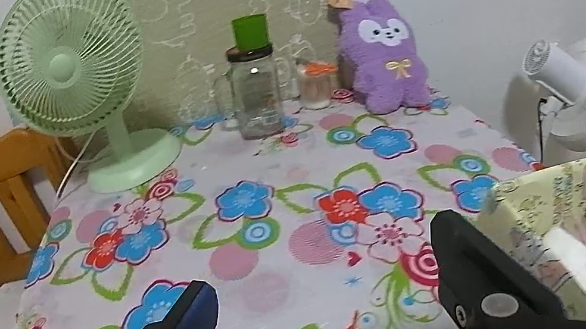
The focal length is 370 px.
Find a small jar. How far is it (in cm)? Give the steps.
Location: (315, 85)
Endpoints: (299, 85), (335, 85)
Span in pixels = 335 - 299 = 36 px
True span ~ 6.3 cm
Depth = focal length * true span / span in pixels = 370 * 6.3 / 36 = 64.8 cm
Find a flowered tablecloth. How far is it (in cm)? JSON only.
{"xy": [285, 246], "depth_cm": 37.0}
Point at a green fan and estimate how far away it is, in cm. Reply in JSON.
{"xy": [71, 68], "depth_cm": 32.1}
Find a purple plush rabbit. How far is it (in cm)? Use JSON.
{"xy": [386, 62], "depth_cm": 58.2}
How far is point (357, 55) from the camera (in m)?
0.596
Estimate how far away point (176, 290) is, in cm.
32.4
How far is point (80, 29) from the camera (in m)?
0.309
